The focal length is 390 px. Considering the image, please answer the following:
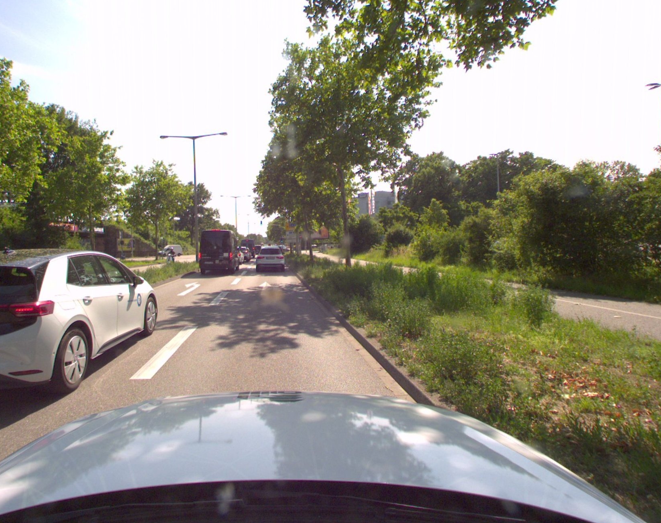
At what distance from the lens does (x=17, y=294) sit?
3.15 metres

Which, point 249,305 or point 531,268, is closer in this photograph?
point 249,305

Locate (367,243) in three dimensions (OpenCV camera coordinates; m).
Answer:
(4.03, -2.30, 50.60)

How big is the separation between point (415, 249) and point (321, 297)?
18.6 m

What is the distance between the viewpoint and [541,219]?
15.0 meters

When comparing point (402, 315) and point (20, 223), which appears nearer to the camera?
point (402, 315)

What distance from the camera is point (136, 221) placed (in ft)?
152

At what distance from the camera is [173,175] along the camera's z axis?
157 feet

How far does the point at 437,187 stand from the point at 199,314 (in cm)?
8071

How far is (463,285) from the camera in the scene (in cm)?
953

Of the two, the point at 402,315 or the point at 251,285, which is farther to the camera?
the point at 251,285

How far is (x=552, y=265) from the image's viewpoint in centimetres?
1561

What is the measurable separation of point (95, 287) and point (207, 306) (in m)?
5.52

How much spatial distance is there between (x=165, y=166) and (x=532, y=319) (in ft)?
163

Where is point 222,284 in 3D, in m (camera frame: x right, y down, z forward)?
(-4.74, 0.95, 16.30)

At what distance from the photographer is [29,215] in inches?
1391

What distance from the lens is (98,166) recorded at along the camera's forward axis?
2623cm

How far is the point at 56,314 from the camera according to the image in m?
3.55

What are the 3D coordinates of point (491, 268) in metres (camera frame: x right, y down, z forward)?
(7.02, 0.28, 19.39)

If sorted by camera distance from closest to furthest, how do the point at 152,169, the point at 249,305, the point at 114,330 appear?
the point at 114,330, the point at 249,305, the point at 152,169

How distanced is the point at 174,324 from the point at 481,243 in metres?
17.8

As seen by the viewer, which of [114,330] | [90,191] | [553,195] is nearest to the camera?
[114,330]

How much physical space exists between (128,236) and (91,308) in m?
73.9
